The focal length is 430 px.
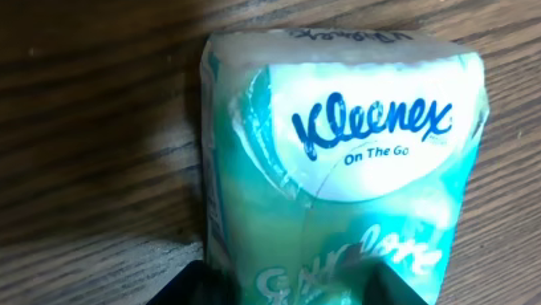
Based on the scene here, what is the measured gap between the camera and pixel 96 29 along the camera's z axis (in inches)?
3.07

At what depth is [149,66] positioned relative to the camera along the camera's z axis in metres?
0.084

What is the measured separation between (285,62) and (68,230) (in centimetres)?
6.1

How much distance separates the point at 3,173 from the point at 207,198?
3.9cm

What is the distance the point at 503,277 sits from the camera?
15.5 cm

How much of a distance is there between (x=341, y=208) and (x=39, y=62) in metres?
0.061

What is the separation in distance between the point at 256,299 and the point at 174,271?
31 mm

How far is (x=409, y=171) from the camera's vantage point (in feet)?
0.271

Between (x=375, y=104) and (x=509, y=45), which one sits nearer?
(x=375, y=104)

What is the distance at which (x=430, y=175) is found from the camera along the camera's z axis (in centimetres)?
8.5

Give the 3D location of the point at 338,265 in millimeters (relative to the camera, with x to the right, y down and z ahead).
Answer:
(14, 23, 87)

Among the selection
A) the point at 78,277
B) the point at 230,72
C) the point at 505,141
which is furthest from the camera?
the point at 505,141

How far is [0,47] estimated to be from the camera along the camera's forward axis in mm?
75

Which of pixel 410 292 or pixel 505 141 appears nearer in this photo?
pixel 410 292

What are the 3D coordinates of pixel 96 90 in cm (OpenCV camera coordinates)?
(-3.3, -1.2, 8.3)

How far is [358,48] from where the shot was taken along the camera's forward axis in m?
0.081

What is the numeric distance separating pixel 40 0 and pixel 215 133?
1.46 inches

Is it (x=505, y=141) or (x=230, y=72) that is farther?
(x=505, y=141)

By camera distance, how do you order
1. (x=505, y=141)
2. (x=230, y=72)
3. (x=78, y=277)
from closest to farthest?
(x=230, y=72) → (x=78, y=277) → (x=505, y=141)

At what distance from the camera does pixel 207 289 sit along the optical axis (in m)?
0.088

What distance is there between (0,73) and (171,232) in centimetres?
4.9

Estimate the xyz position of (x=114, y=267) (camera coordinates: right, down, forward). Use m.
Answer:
(-0.036, 0.027, 0.103)

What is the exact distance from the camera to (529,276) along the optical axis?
6.33 inches
